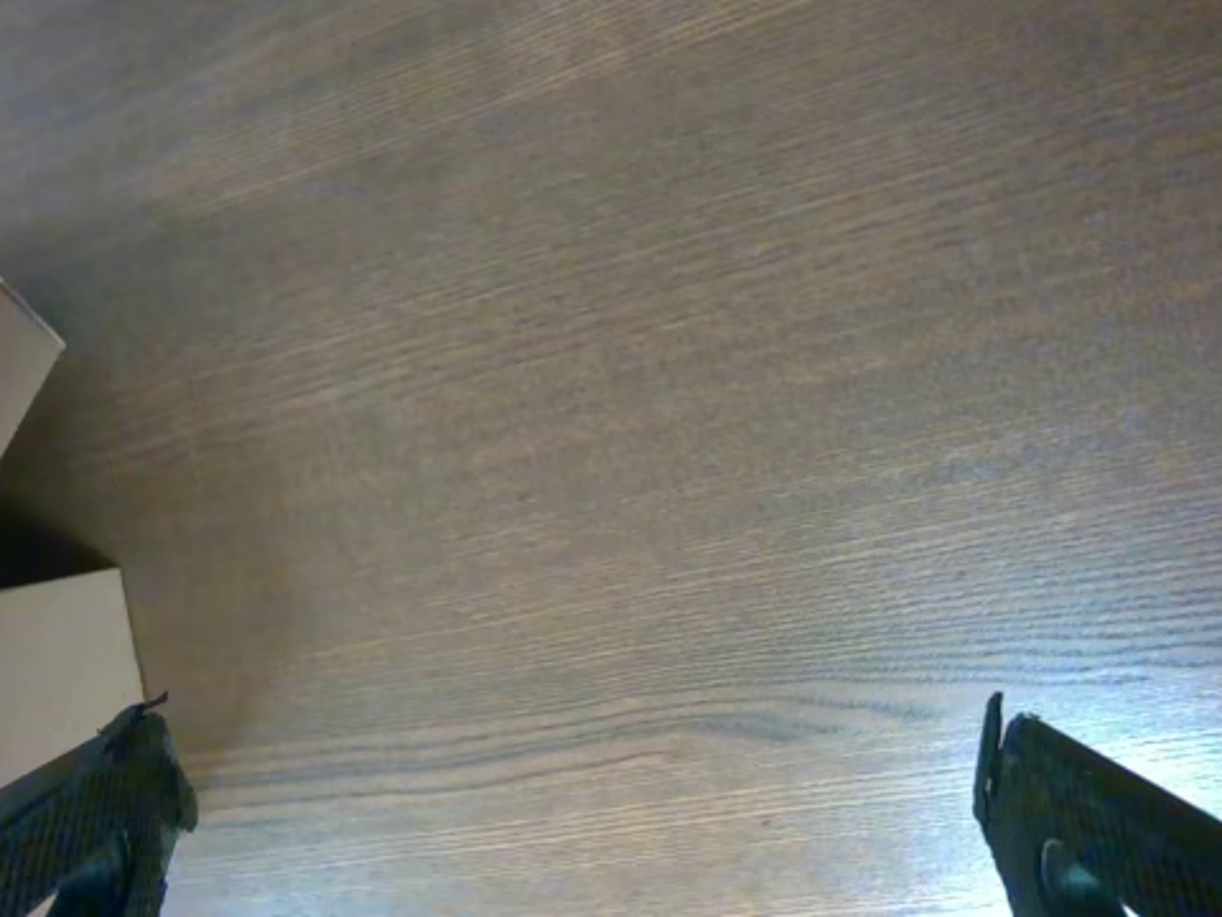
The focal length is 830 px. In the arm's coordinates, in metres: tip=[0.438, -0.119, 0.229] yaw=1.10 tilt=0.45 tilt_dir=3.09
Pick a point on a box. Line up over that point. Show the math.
Box: at (3, 699)
Spot straight below the gripper: (706, 533)
Offset right in the picture ≈ -0.259 m
Offset up in the picture ≈ -0.064 m
Picture right, in the arm's axes = (cos(yaw), sin(yaw)) = (cos(1.10), sin(1.10)) = (0.454, 0.891)
Picture up, in the arm's axes = (-sin(yaw), cos(yaw)) = (-0.891, 0.454)
Move = offset right × picture right + offset up × picture up = -0.259 × (0.454, 0.891) + (-0.064) × (-0.891, 0.454) = (-0.061, -0.260) m
Target = tip + move = (0.438, -0.119) + (-0.061, -0.260) = (0.377, -0.379) m
Distance to move = √((-0.061)² + (-0.260)²) = 0.267 m
Lined up before the move (within 0.02 m)? 0.267 ≥ 0.02, so no
